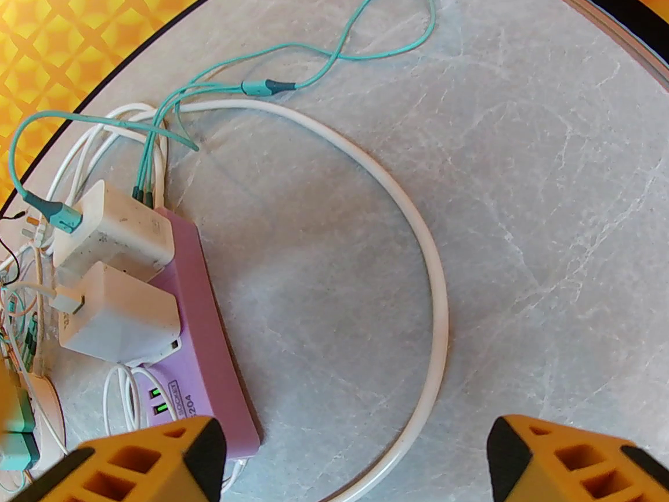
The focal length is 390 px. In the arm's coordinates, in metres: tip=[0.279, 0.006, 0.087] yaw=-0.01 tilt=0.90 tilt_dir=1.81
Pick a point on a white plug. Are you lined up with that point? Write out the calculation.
White plug: at (127, 322)
Going straight down, the gripper lands at: (407, 407)
Gap right in the image ≈ -0.114 m
Gap up in the image ≈ 0.033 m
Image right, in the arm's axes = (cos(yaw), sin(yaw)) = (cos(-0.01), sin(-0.01)) = (1.000, -0.010)
Image up, in the arm's axes = (-sin(yaw), cos(yaw)) = (0.010, 1.000)
Move = gap right × image right + gap up × image up = -0.114 × (1.000, -0.010) + 0.033 × (0.010, 1.000) = (-0.114, 0.034) m
Goal = tip + move = (0.279, 0.006) + (-0.114, 0.034) = (0.165, 0.040) m
Distance to move = √((-0.114)² + 0.034²) = 0.119 m
Lined up (within 0.02 m)? 0.119 ≥ 0.02, so no
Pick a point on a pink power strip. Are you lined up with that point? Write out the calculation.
Pink power strip: at (197, 376)
Going straight down, the gripper lands at: (407, 407)
Gap right in the image ≈ -0.096 m
Gap up in the image ≈ 0.012 m
Image right, in the arm's axes = (cos(yaw), sin(yaw)) = (cos(-0.01), sin(-0.01)) = (1.000, -0.010)
Image up, in the arm's axes = (-sin(yaw), cos(yaw)) = (0.010, 1.000)
Move = gap right × image right + gap up × image up = -0.096 × (1.000, -0.010) + 0.012 × (0.010, 1.000) = (-0.096, 0.013) m
Goal = tip + move = (0.279, 0.006) + (-0.096, 0.013) = (0.183, 0.019) m
Distance to move = √((-0.096)² + 0.013²) = 0.097 m
Lined up (within 0.02 m)? 0.097 ≥ 0.02, so no
